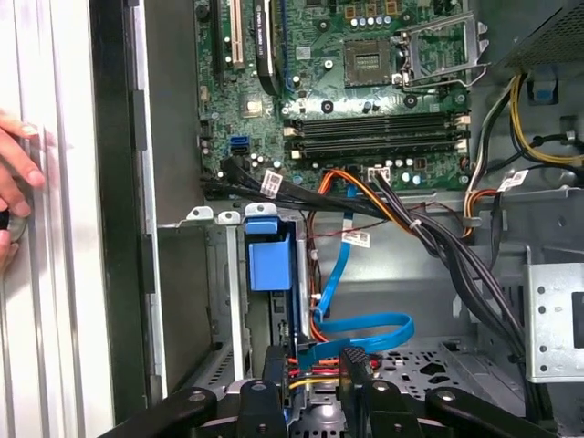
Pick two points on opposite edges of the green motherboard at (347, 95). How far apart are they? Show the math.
Actual size ≈ 24.6 cm
Edge pixels: (199, 95), (467, 95)
Size in pixels = 467 − 199 = 268 px
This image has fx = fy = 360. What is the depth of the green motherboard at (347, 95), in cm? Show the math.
Depth = focal length × actual size ÷ size in pixels = 360 × 24.6 ÷ 268 = 33.0 cm
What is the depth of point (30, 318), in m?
0.384
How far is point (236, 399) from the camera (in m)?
0.115
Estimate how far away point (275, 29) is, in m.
0.270
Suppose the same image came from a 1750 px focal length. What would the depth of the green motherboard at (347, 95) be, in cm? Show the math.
Depth = focal length × actual size ÷ size in pixels = 1750 × 24.6 ÷ 268 = 160.6 cm
